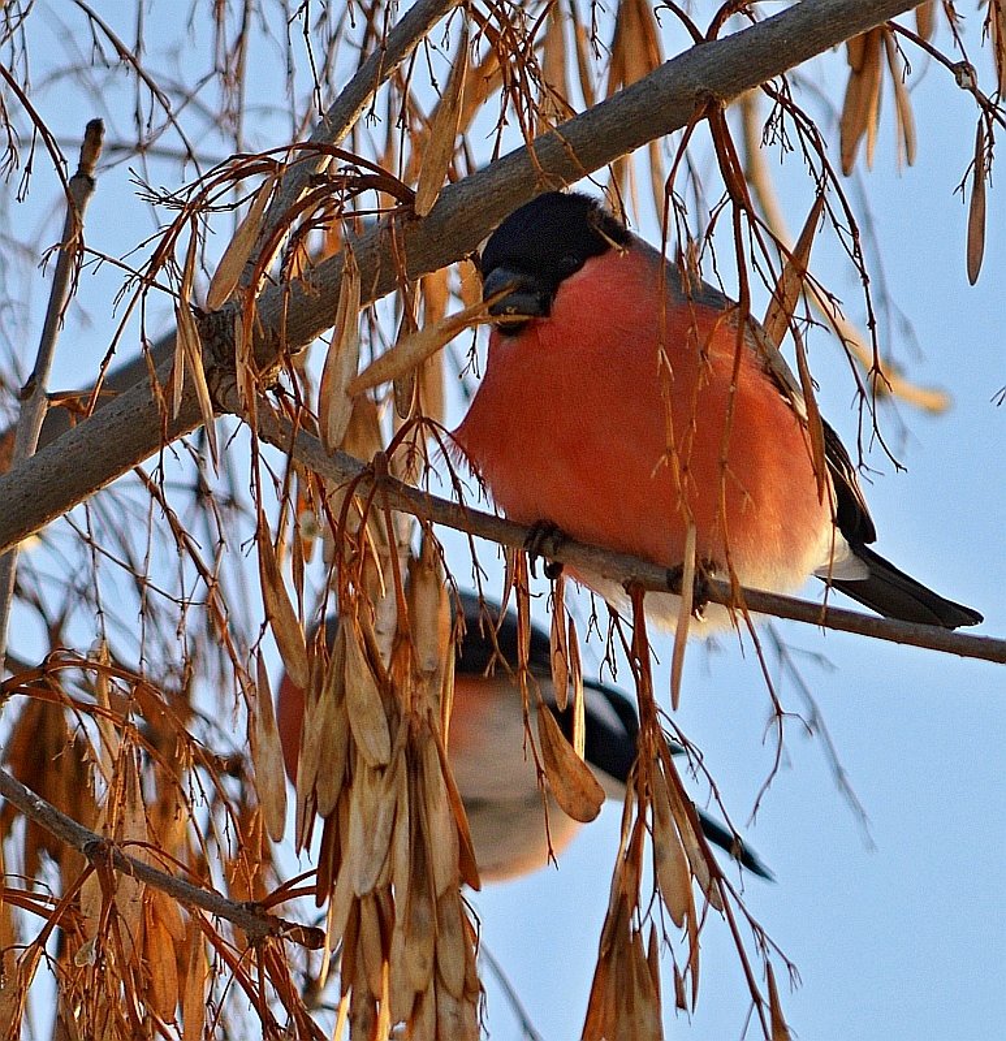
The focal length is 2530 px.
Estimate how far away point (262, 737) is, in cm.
52.8
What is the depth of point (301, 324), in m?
0.567
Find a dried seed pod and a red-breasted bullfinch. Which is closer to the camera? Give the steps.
Dried seed pod: at (341, 359), depth ≈ 50.0 cm
Red-breasted bullfinch: at (661, 423), depth ≈ 64.4 cm
Compare the depths: 50.0 < 64.4
Closer: dried seed pod
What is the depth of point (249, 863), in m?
0.574
